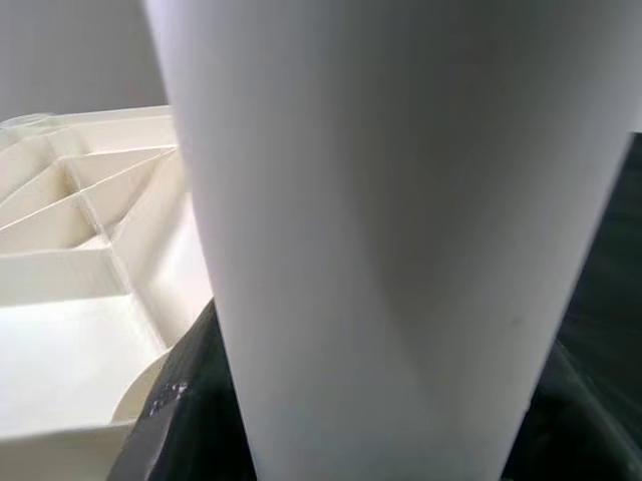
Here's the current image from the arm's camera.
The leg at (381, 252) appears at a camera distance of 48 mm.
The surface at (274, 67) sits 41 mm from the camera.
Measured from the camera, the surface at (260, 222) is 50 mm away.
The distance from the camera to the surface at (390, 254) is 48 mm.
